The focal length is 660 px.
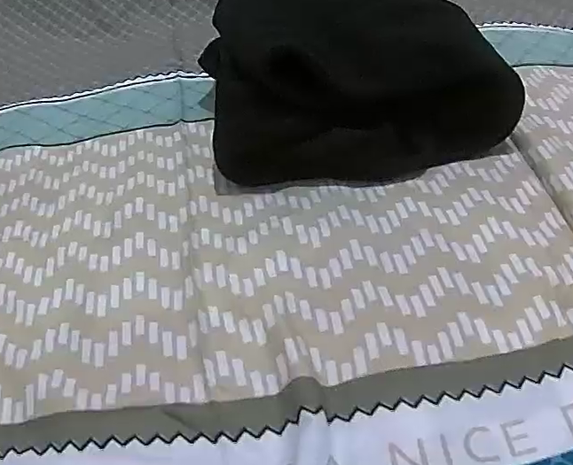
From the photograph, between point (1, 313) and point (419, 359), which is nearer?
point (419, 359)

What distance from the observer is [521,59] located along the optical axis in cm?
52.7

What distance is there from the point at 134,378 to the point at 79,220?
0.476 ft

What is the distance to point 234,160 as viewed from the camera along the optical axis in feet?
1.36

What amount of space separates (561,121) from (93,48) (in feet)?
1.45

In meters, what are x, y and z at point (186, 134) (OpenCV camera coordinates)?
(-0.073, -0.075, 0.492)

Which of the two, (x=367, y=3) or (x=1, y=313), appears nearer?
(x=1, y=313)

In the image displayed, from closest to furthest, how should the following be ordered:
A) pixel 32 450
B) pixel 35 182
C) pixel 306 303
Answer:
pixel 32 450
pixel 306 303
pixel 35 182

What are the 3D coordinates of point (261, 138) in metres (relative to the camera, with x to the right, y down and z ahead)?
(-0.015, -0.059, 0.410)

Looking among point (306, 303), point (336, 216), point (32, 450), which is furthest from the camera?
point (336, 216)

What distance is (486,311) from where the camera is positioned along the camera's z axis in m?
0.32

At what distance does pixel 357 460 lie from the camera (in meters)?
0.26

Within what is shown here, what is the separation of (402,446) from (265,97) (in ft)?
0.79

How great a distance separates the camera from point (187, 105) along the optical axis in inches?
20.81

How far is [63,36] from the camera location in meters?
0.65

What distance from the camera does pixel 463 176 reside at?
41.9 centimetres

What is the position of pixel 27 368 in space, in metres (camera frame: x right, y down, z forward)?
(-0.130, 0.068, 0.310)

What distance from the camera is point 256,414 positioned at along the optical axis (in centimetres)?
28.6

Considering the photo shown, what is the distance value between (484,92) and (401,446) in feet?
0.81

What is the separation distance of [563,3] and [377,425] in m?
0.55

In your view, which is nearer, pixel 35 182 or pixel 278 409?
pixel 278 409

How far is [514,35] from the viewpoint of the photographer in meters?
0.56

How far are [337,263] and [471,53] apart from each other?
174 mm
